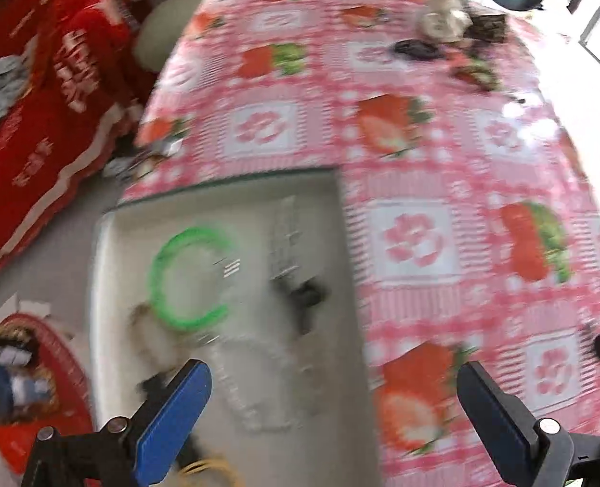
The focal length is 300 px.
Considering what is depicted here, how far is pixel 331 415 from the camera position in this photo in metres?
0.176

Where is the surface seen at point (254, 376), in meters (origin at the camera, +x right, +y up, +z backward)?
(-0.034, -0.091, -0.190)

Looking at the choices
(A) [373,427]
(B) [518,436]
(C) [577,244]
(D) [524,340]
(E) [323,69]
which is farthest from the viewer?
(E) [323,69]

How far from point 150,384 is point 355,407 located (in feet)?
0.506

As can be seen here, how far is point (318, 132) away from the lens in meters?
0.264

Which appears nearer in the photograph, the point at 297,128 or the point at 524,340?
the point at 524,340

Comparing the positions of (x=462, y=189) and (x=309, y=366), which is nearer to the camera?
(x=309, y=366)

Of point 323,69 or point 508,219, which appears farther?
point 323,69

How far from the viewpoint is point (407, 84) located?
0.281 metres

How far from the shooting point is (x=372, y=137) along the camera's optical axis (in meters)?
0.257

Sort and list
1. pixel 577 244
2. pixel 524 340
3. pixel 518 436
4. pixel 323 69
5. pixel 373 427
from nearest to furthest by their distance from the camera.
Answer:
pixel 518 436, pixel 373 427, pixel 524 340, pixel 577 244, pixel 323 69

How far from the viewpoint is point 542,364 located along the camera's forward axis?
172 mm

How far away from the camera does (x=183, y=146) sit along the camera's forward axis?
0.280 meters

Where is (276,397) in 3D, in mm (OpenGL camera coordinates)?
(-18, -104, -183)

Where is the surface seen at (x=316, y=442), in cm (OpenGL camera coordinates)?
(0.8, -13.4, -17.0)

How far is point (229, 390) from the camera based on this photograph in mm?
188

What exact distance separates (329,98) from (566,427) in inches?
15.67

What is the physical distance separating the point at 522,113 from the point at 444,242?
0.228m

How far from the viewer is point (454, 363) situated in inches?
7.25

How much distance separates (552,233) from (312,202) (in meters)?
0.230

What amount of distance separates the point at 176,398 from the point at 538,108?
1.497ft

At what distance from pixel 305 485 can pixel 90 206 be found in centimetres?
115.9

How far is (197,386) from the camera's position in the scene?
0.315 feet
